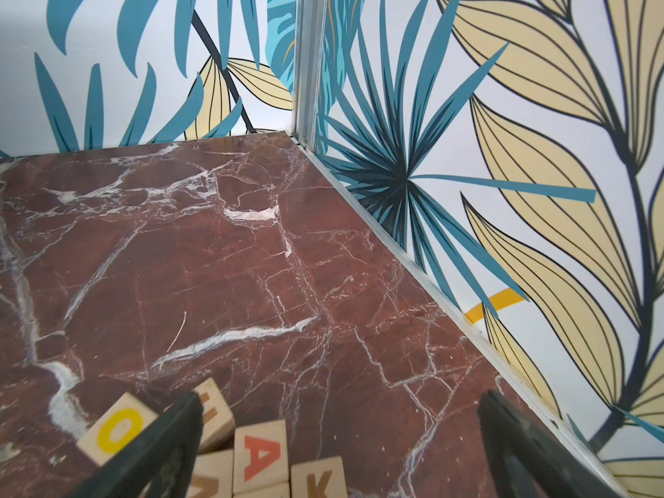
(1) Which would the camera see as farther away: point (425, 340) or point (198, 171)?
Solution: point (198, 171)
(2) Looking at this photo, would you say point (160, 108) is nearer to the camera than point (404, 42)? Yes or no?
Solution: no
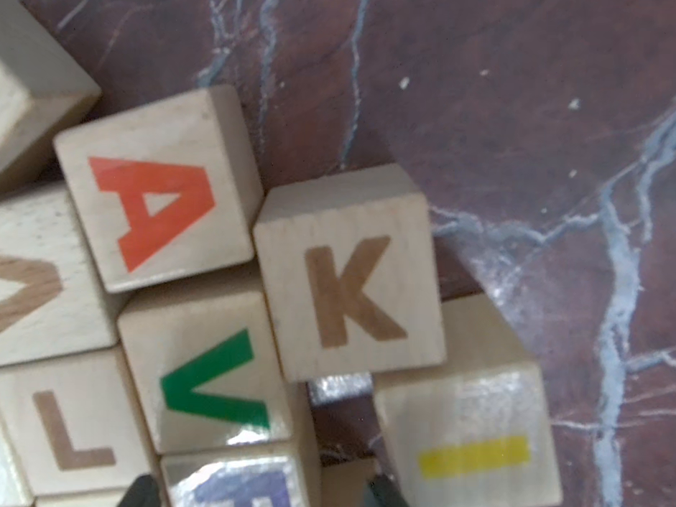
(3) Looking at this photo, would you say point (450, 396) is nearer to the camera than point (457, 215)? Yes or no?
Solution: yes
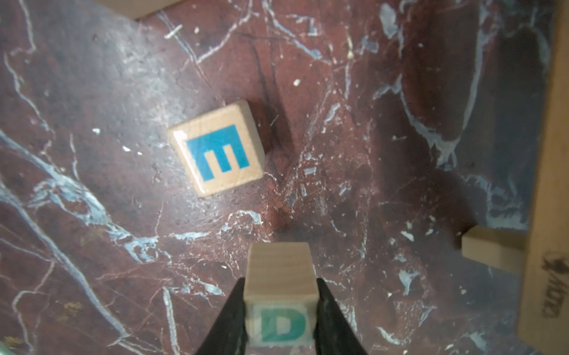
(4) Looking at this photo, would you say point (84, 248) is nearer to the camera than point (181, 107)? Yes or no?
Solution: no
